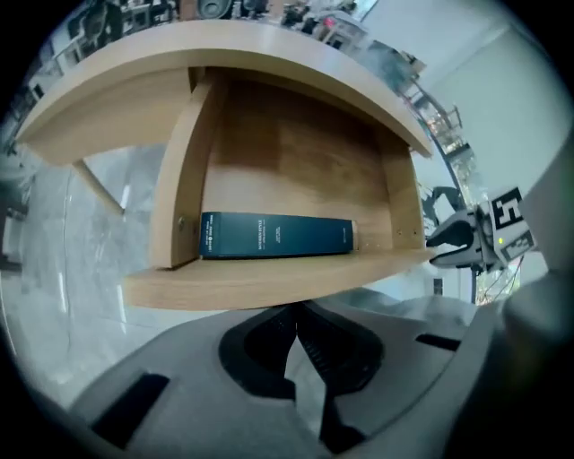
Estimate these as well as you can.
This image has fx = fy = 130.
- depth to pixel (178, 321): 0.312 m.
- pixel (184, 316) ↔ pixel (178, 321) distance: 0.029 m.
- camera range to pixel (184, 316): 0.324 m.
